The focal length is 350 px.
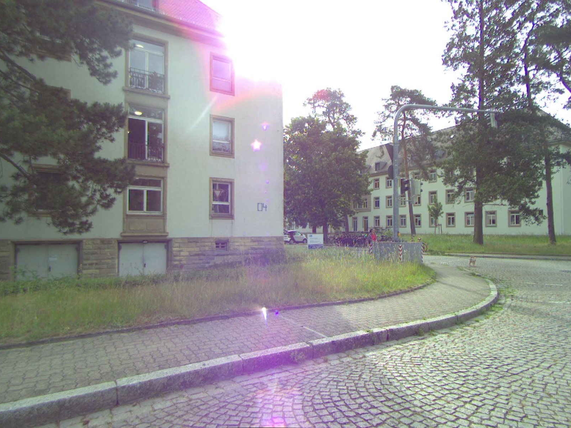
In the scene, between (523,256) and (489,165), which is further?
(489,165)

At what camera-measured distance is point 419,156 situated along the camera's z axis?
50.0 meters

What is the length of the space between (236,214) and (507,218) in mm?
43604

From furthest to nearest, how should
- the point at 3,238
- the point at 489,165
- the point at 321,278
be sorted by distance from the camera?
the point at 489,165 → the point at 3,238 → the point at 321,278

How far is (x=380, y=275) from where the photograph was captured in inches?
358

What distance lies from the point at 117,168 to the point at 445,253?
18190 millimetres

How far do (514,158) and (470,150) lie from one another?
3.63m

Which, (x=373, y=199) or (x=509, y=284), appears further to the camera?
(x=373, y=199)

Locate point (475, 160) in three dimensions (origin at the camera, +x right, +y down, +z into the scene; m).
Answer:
(13.03, -3.54, 24.90)

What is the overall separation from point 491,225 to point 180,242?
4707 cm

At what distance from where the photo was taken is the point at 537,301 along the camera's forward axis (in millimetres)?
7931

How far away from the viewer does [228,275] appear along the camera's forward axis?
9.63 metres

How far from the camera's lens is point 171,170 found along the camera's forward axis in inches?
722

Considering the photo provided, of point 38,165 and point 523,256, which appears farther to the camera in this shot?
point 523,256

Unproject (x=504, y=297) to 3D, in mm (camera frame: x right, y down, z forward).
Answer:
(5278, 1943, 8758)

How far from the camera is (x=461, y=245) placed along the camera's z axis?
2511cm

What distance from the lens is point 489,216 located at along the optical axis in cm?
5118

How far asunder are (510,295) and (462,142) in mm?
19224

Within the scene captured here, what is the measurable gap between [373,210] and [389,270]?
6045cm

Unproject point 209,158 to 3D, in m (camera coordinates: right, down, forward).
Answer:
(-4.29, -3.02, 19.59)

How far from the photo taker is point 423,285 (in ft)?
30.8

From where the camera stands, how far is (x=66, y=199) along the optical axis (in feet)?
31.1

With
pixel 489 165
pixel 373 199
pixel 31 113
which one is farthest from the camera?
pixel 373 199
